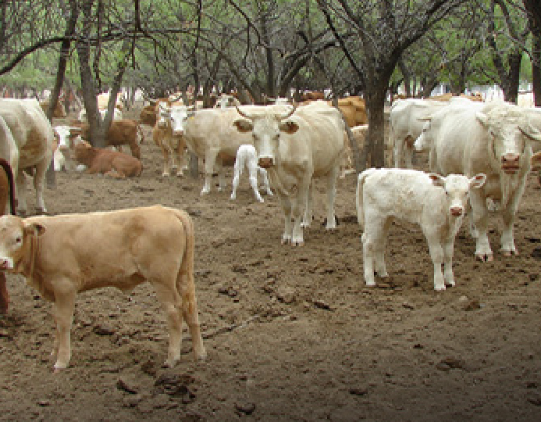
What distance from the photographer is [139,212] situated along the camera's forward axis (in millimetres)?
4422

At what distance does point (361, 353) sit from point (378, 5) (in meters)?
5.01

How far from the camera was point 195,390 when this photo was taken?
13.6 feet

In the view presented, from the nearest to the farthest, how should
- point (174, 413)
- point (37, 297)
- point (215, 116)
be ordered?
point (174, 413), point (37, 297), point (215, 116)

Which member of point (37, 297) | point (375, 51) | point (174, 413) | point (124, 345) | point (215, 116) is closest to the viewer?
point (174, 413)

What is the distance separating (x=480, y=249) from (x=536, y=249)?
2.21 feet

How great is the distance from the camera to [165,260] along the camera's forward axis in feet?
14.2

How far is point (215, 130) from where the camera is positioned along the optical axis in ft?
41.8

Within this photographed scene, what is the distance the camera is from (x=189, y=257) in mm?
4484

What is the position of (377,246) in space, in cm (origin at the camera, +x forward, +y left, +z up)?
(641, -107, -35)

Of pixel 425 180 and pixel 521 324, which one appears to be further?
pixel 425 180

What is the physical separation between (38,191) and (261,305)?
514 cm

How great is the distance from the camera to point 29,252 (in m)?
4.33

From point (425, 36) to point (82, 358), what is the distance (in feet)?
30.7

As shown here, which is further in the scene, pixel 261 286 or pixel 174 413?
pixel 261 286

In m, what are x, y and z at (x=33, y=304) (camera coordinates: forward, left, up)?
(5.76, 2.04, -0.80)

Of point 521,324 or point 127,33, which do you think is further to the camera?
point 127,33

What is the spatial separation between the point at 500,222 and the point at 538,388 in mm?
5008

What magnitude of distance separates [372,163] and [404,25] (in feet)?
7.66

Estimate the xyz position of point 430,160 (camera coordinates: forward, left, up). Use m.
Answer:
(9.86, -2.47, 0.78)

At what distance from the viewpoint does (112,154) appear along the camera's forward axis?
46.4 ft

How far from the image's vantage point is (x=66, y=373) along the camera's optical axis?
4418 mm

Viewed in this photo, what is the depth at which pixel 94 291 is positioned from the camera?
6158 millimetres
